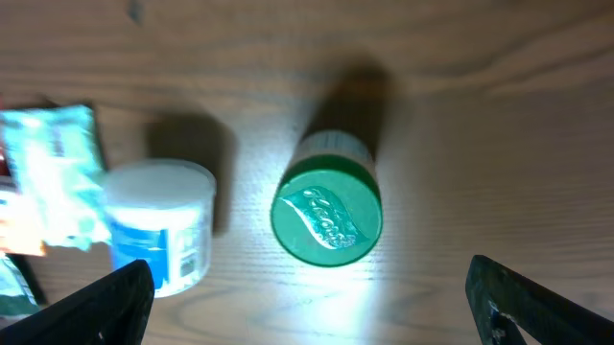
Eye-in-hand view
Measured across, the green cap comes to 6 cm.
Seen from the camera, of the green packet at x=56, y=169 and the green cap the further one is the green packet.
